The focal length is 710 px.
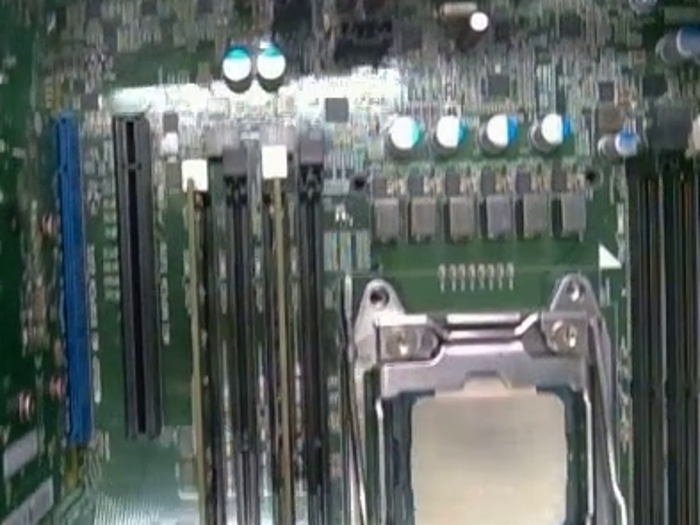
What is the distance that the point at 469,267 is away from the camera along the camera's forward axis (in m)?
0.21

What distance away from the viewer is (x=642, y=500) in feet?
0.69

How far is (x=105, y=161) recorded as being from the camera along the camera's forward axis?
195 mm

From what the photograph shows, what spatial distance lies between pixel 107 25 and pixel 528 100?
121 millimetres

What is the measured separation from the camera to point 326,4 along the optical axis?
20.2 cm

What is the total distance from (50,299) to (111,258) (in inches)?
1.12

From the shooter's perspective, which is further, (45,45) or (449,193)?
(449,193)

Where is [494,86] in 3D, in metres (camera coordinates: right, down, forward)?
(0.040, -0.050, 0.207)

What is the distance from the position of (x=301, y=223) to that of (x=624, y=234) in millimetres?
92

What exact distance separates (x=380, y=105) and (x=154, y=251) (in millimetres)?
76

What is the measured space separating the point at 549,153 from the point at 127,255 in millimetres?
123

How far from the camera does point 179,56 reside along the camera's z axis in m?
0.20

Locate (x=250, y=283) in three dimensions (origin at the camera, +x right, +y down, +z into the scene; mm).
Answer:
(-28, 6, 197)

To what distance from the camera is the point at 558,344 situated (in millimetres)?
204

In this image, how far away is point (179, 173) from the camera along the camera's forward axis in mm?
197

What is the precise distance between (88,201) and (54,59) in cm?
4.1

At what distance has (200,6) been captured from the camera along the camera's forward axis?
0.20m

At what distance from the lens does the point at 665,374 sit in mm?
212

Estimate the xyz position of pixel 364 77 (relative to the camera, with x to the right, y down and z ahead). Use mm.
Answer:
(4, -52, 204)

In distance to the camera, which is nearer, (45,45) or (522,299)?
(45,45)
